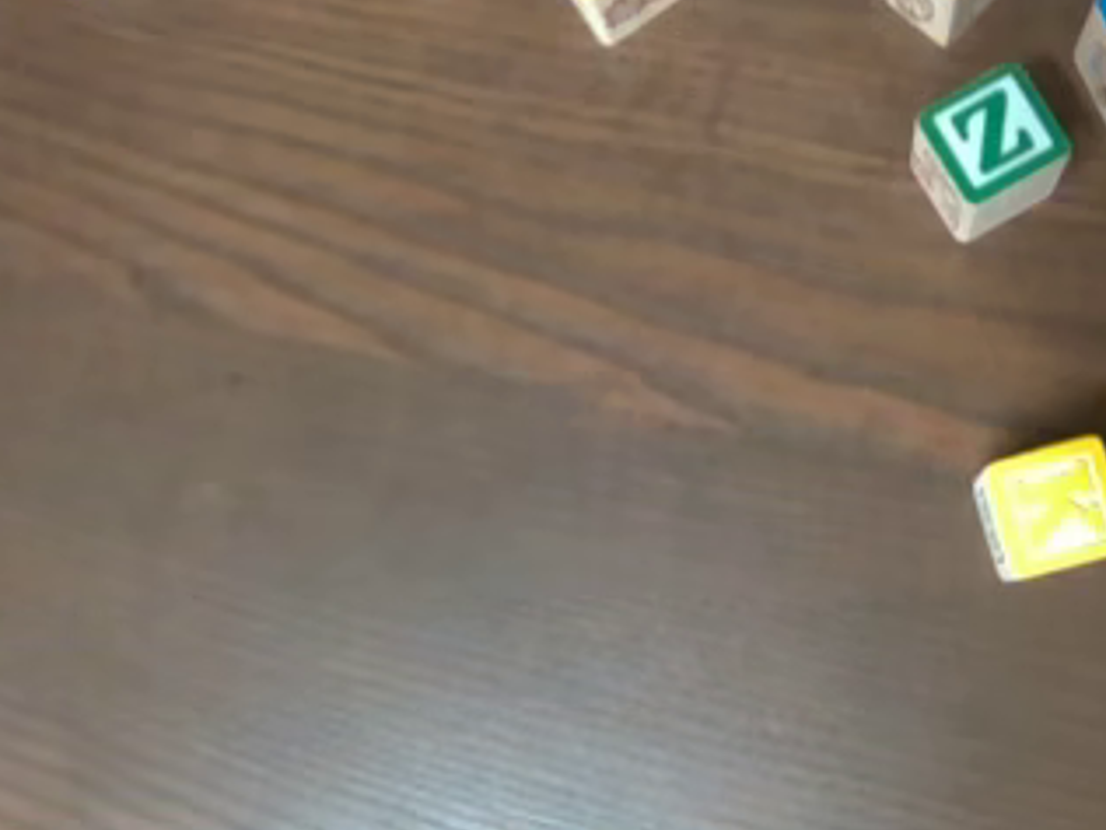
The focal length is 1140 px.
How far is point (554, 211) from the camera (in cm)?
34.8
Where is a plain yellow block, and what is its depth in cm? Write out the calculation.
Location: (1051, 506)
Edges: (1033, 449), (1067, 567)
Size in pixels = √((1067 - 1033)² + (567 - 449)²) = 123 px
Actual size ≈ 3.1 cm
Depth = focal length · actual size / size in pixels = 1140 · 3.1 / 123 = 28.7 cm
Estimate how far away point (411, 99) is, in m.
0.359
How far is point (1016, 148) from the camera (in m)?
0.293
